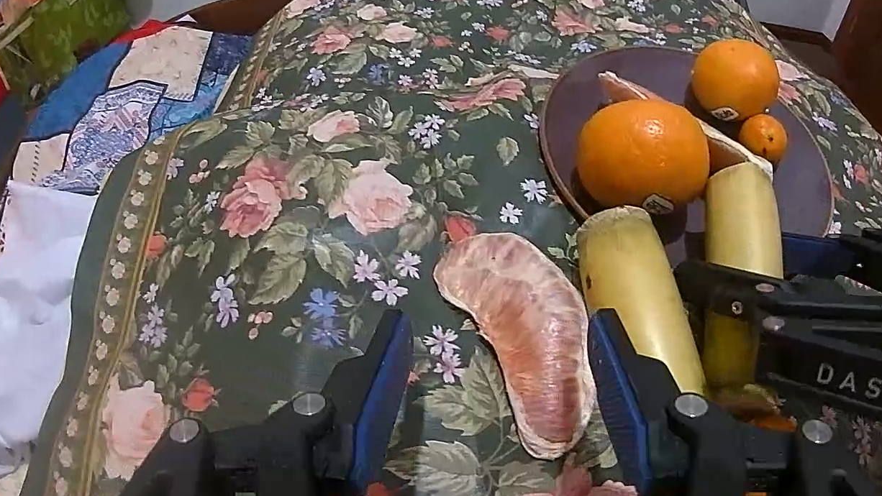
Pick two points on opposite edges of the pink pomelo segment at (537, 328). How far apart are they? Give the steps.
Actual size ≈ 4.0 cm
Edges: (494, 352), (584, 304)
Apparent size = √((584 − 494)² + (352 − 304)²) = 102 px
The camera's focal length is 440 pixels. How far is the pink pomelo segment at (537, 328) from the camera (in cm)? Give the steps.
Depth = focal length × actual size ÷ apparent size = 440 × 4.0 ÷ 102 = 17.3 cm
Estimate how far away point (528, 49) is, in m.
0.419
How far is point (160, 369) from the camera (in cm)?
16.2
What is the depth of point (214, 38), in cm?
67.0
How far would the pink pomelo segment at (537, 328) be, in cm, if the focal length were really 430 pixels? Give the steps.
Depth = focal length × actual size ÷ apparent size = 430 × 4.0 ÷ 102 = 16.9 cm
